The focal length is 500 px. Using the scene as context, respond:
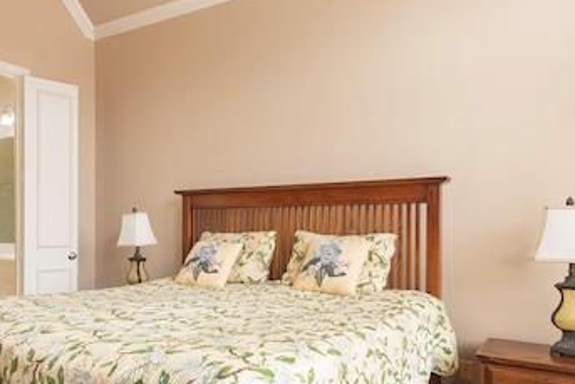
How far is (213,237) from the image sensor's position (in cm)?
343

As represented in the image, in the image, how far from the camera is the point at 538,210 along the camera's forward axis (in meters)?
2.72

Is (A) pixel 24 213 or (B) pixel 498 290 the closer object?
(B) pixel 498 290

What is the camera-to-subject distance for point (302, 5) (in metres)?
3.55

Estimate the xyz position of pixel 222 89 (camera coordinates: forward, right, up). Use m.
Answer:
(3.82, -0.52, 0.77)

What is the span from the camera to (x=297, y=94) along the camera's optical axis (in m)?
3.50

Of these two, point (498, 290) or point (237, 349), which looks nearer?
point (237, 349)

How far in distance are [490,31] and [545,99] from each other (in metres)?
0.49

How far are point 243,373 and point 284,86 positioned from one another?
2.66 metres

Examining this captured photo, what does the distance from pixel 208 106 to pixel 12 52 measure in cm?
160

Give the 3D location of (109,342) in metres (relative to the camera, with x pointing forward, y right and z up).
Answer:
(1.41, -0.54, -0.45)

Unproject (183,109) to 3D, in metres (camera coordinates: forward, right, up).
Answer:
(4.01, -0.86, 0.66)

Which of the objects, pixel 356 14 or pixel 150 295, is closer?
pixel 150 295

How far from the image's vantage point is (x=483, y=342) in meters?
2.74

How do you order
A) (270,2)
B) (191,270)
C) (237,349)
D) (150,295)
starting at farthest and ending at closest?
1. (270,2)
2. (191,270)
3. (150,295)
4. (237,349)

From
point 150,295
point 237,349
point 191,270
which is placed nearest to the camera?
point 237,349

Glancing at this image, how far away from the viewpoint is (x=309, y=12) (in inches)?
138

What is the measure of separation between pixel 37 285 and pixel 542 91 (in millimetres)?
3679

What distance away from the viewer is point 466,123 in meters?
2.95

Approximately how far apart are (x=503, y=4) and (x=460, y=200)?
1080 mm

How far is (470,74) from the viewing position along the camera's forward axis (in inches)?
116

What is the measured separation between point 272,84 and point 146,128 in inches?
49.9

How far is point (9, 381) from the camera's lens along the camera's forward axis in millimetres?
1399
